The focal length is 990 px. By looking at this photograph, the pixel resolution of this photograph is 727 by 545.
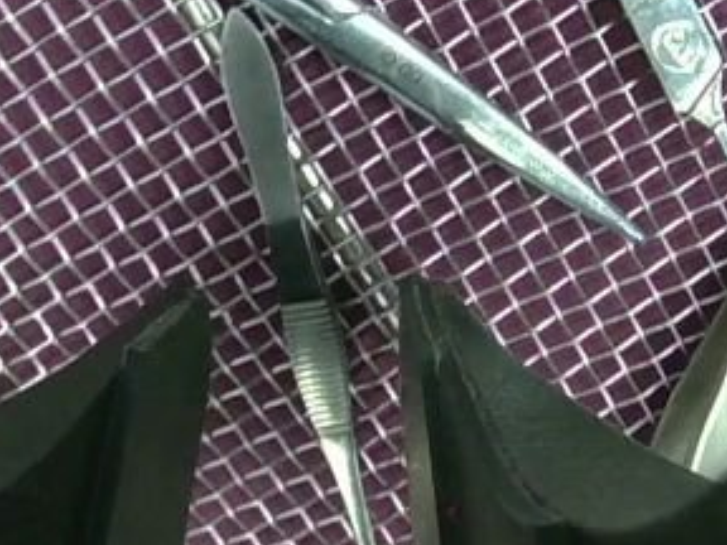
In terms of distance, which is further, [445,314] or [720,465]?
[720,465]

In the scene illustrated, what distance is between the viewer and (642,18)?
136 mm

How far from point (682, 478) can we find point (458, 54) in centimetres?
8.2

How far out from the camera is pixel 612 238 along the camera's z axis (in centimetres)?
15.6

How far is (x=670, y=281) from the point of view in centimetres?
15.9

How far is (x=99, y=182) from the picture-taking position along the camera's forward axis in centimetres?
14.8

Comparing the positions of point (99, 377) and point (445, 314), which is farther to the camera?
point (445, 314)

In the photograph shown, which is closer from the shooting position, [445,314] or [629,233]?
[445,314]

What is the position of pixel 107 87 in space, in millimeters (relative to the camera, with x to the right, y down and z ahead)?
(-37, -27, 141)

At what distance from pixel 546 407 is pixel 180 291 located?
74 millimetres

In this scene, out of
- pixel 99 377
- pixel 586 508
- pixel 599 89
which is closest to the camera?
pixel 586 508

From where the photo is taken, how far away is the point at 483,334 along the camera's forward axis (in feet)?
0.382

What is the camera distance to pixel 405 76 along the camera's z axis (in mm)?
138

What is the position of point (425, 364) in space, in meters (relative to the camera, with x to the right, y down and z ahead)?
(0.007, 0.011, 0.119)

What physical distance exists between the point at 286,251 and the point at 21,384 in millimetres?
50

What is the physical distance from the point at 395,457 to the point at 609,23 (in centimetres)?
8.0

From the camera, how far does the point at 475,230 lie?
154mm

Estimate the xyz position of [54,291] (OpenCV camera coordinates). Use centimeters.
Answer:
(-4.8, 0.3, 15.5)

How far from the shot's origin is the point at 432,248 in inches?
6.10

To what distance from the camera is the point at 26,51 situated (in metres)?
0.138

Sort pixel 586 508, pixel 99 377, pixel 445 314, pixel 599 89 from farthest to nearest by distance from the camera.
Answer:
1. pixel 599 89
2. pixel 445 314
3. pixel 99 377
4. pixel 586 508

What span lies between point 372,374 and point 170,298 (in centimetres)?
4.2

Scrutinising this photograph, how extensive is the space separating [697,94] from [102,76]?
0.282 ft
